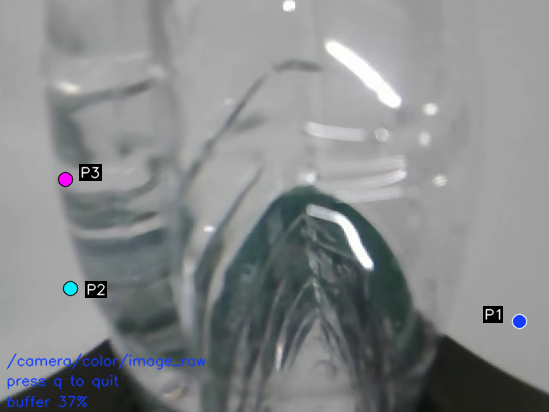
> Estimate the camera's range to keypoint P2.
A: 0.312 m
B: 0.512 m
A
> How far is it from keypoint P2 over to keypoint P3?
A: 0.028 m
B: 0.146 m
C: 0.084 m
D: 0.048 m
C
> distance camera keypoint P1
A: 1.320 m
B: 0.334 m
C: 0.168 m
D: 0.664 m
B
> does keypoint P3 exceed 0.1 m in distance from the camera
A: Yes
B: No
A
